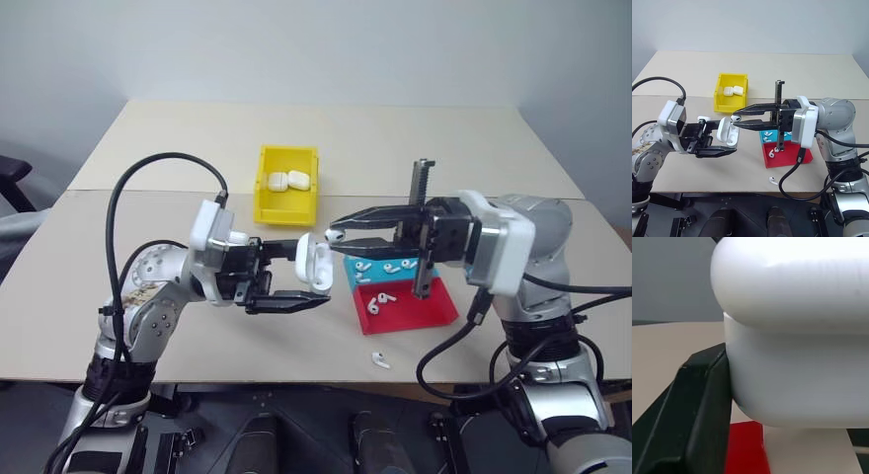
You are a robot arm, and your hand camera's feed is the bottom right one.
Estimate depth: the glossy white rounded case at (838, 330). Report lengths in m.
roughly 0.076 meters
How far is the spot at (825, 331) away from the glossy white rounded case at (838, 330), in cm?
roughly 0.3 centimeters
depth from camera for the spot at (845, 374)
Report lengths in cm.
roughly 8.4 centimeters
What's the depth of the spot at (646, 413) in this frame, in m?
roughly 0.071 meters
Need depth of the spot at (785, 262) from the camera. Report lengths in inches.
roughly 2.7 inches
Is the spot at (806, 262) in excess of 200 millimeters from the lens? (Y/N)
N
